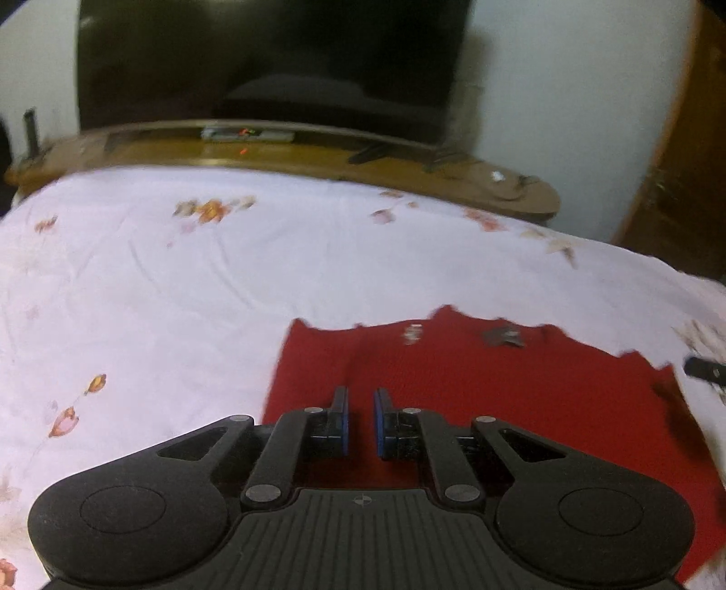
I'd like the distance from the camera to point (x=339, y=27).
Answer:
around 62.4 centimetres
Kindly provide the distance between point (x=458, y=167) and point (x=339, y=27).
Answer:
around 54.2 centimetres
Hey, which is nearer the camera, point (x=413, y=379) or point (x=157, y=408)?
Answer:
point (x=157, y=408)
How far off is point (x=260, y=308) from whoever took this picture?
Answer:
around 28.0 centimetres
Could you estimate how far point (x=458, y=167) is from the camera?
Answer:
around 94.0 centimetres
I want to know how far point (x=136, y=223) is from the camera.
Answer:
around 33.4 centimetres
